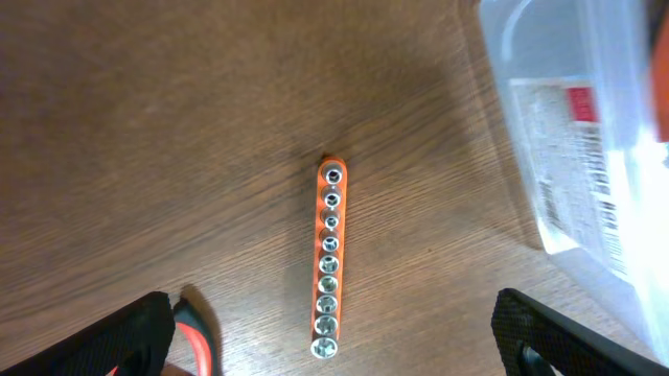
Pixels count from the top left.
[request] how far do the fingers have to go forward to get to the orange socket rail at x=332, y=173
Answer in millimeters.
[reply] 98 millimeters along the approach axis.
